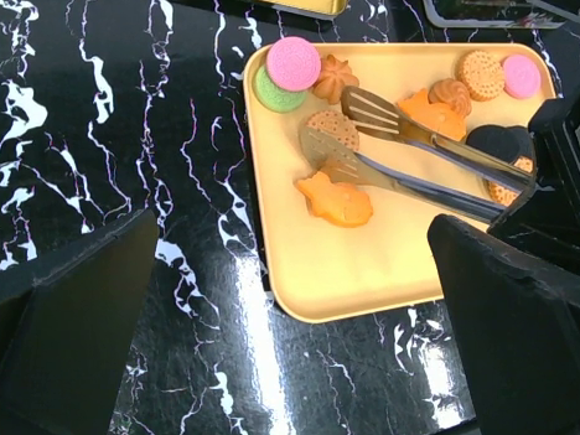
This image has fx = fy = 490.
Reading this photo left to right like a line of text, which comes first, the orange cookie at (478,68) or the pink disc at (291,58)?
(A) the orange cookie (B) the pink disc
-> (B)
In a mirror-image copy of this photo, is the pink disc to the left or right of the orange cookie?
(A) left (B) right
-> (B)
